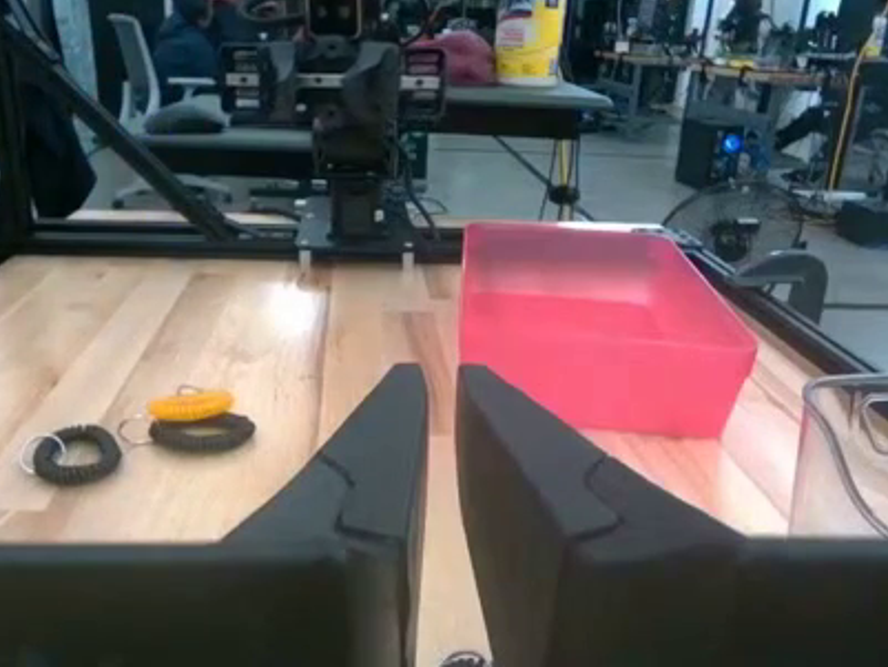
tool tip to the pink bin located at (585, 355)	0.354 metres
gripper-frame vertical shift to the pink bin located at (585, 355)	down 0.147 metres
